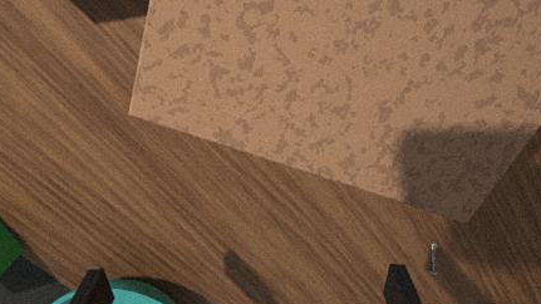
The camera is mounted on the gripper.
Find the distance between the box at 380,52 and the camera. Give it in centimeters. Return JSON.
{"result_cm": 8.9}
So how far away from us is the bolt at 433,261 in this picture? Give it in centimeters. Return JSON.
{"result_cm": 21.3}
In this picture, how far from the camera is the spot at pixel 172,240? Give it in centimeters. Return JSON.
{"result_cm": 20.7}
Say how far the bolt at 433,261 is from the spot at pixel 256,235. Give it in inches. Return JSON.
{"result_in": 4.4}
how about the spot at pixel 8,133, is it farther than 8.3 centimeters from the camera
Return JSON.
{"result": true}
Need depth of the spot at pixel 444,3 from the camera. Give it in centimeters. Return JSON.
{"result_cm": 8.4}
